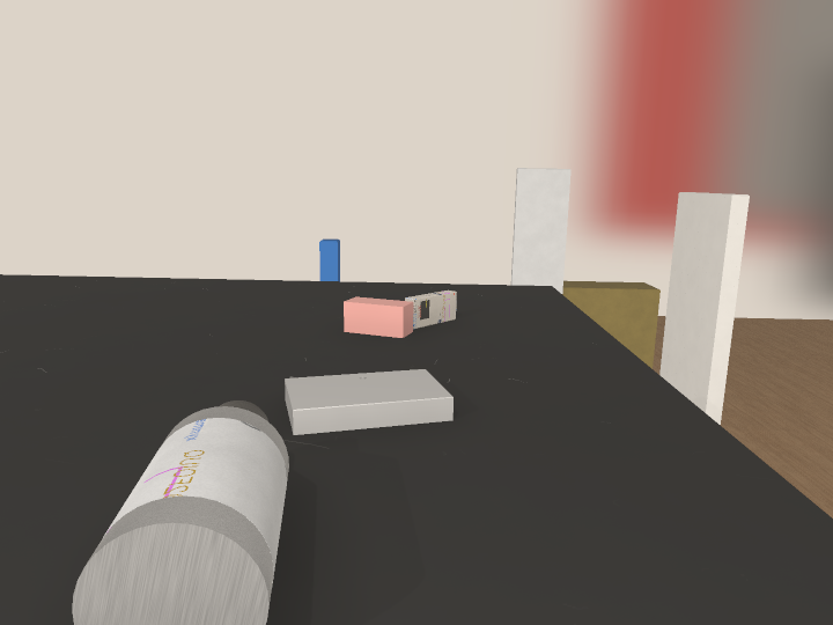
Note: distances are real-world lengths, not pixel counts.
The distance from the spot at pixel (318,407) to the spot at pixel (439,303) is 305 mm.
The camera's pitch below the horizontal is 12°.
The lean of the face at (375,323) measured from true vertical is 0°.
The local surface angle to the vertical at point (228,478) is 63°.
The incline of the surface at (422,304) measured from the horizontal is 89°.
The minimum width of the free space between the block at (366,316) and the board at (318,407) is 149 mm.
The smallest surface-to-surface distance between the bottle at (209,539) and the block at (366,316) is 294 mm.
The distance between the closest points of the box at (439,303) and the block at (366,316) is 9 mm.
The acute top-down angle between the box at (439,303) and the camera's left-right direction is 47°.
